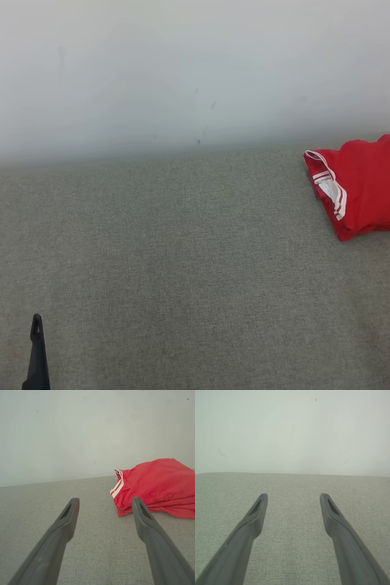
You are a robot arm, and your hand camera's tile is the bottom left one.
distance from camera to the garment near (164,485)?
27.0cm
Find which of the spot at (110,564) and the spot at (78,461) lies farther from the camera.
The spot at (78,461)
Which has more distance from the camera: the spot at (48,535) or the spot at (130,409)?
The spot at (130,409)
Where along the depth axis is the spot at (189,487), counting from the camera?
25.9cm
Estimate how far from the lens the spot at (92,409) is.
49.6cm
What depth does the camera see the spot at (2,490) at?
53.9cm
Give the 3D distance separating the spot at (110,564) and the garment near (164,485).
18.6cm
